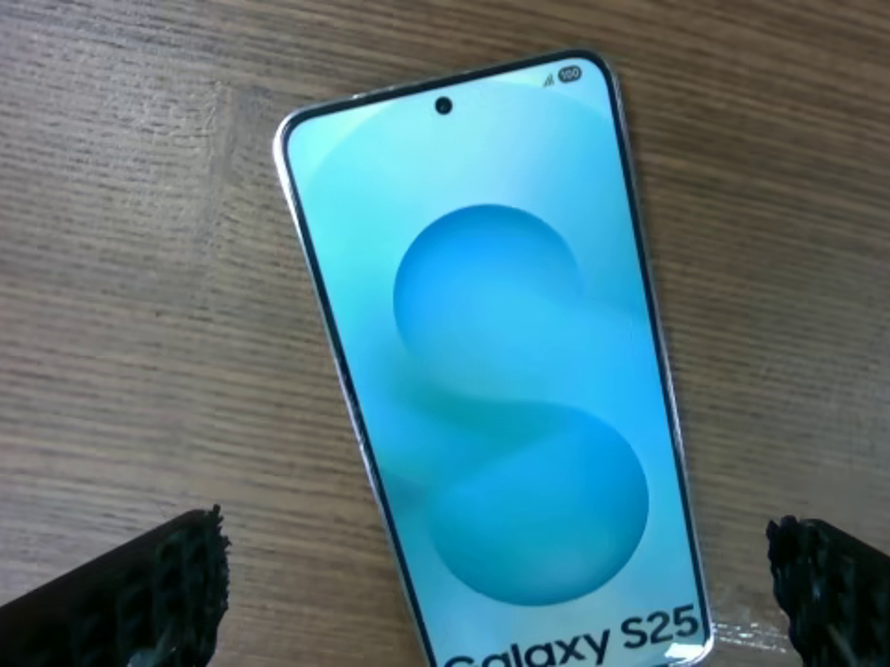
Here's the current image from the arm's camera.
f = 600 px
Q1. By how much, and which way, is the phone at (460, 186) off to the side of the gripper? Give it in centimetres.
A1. left: 1.0 centimetres

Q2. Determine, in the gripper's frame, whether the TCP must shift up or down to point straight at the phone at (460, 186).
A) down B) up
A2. B)

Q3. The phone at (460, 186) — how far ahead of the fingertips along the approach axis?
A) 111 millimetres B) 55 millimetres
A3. B)

